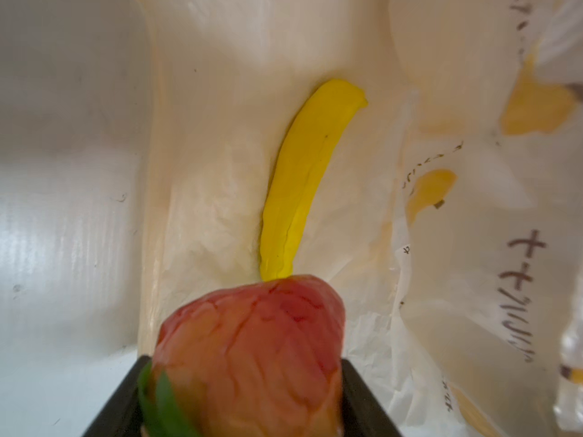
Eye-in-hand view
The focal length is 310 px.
Q1. Estimate the distance between the camera and the red-orange strawberry near (x=248, y=370).
A1. approximately 71 mm

Q2. Does the spot at pixel (x=200, y=11) appear closer to the camera than the yellow banana near (x=305, y=176) in this picture? Return a boolean.
A2. true

Q3. Measure how far the yellow banana near (x=305, y=176) and the red-orange strawberry near (x=248, y=370) are from each other.
A3. approximately 162 mm

Q4. Quick one: depth of the spot at pixel (x=38, y=352)?
A4. approximately 130 mm

